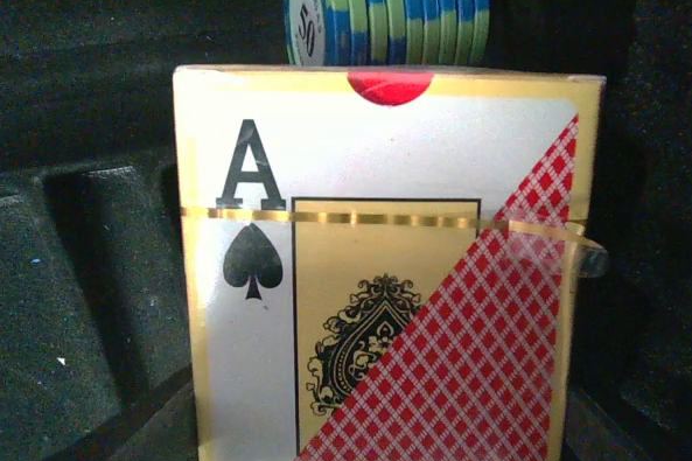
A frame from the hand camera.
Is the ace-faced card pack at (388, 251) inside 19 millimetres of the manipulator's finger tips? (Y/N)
N.
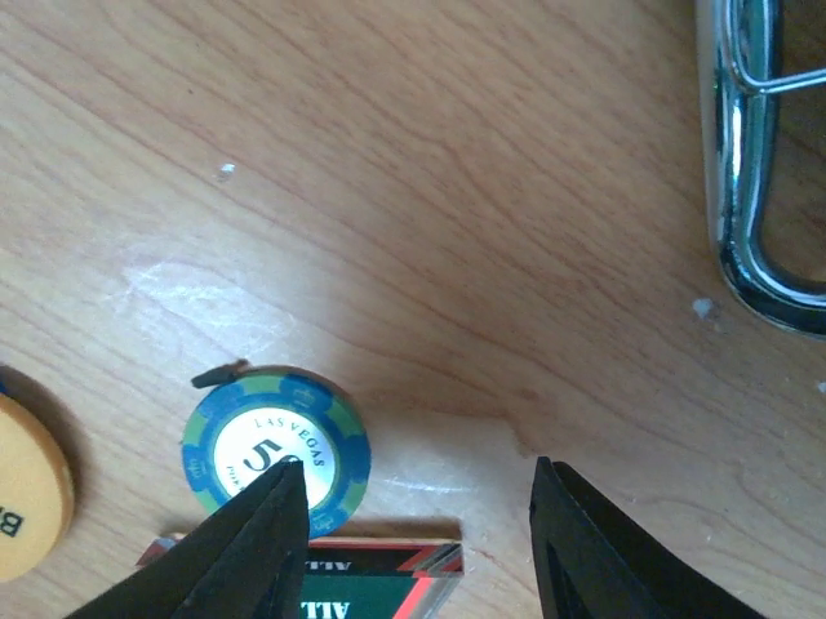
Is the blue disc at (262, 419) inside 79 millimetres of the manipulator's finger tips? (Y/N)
Y.
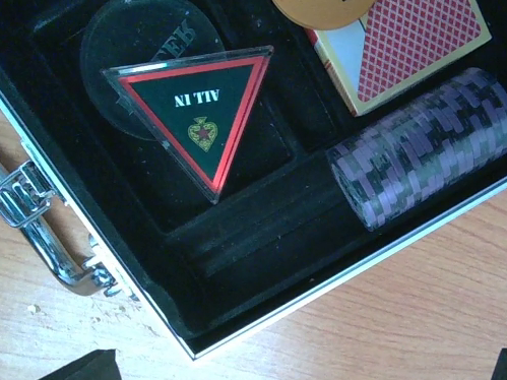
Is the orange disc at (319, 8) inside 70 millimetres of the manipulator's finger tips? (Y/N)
N.
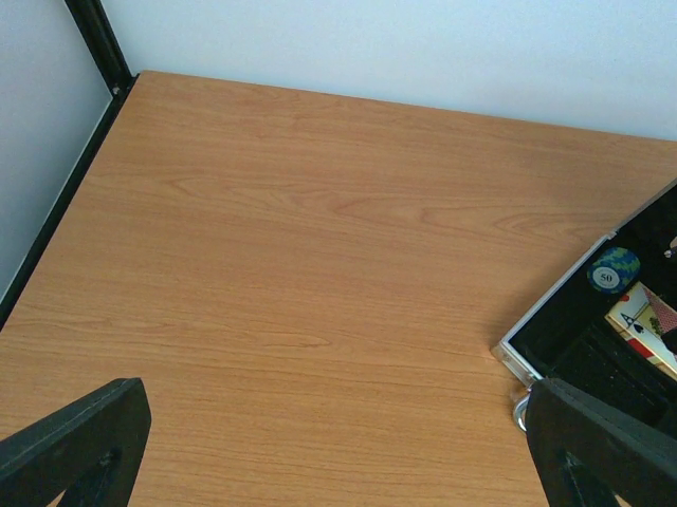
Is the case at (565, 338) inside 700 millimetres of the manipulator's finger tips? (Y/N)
Y.
